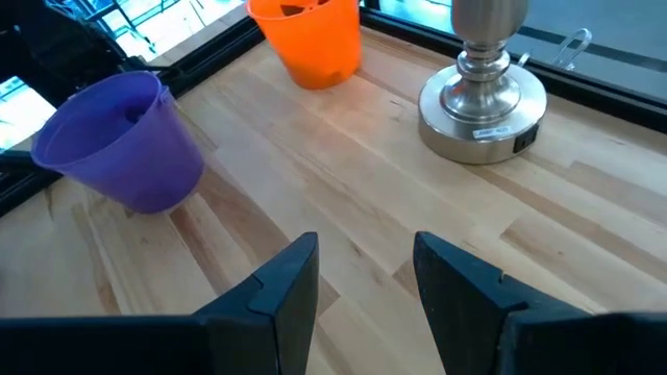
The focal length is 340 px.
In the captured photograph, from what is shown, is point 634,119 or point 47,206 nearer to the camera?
point 634,119

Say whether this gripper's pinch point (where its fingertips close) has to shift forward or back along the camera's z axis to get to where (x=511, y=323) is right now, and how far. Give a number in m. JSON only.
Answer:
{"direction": "back", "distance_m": 0.052}

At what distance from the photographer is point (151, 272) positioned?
1.204ft

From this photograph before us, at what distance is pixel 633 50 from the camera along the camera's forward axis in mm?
1591

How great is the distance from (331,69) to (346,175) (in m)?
0.170

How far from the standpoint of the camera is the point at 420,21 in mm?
495

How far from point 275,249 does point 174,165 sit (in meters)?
0.163

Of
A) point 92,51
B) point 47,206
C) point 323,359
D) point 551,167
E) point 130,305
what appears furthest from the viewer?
point 47,206

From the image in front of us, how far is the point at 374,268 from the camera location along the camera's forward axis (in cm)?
31.0

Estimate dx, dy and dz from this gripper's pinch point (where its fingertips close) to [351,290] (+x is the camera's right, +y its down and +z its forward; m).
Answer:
(0.000, 0.073, 0.193)

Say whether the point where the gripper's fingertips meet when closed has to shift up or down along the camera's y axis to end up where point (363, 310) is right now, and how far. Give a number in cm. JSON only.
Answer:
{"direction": "down", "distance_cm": 8.7}

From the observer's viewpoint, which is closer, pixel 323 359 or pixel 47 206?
pixel 323 359

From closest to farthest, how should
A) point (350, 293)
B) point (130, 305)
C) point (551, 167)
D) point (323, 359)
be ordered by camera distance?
1. point (323, 359)
2. point (350, 293)
3. point (551, 167)
4. point (130, 305)

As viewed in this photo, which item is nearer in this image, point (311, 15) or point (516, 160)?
point (516, 160)

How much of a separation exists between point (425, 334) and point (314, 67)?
35.2cm

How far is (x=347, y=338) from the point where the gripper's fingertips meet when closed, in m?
0.201

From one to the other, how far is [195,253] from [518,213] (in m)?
0.330

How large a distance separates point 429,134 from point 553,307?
31.5 cm

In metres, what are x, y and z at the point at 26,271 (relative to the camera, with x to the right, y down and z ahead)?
(-0.388, 0.103, 0.413)

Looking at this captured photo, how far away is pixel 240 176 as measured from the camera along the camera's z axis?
16.59 inches

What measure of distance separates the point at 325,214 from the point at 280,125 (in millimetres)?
165

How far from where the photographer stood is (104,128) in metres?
0.429

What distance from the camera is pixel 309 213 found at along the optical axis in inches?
14.28

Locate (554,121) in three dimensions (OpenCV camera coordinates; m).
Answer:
(0.228, -0.070, 0.356)

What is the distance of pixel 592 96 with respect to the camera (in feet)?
1.142

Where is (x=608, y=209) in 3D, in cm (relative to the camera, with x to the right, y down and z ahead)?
(23.1, 1.9, 28.9)

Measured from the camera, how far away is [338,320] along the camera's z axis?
29.0cm
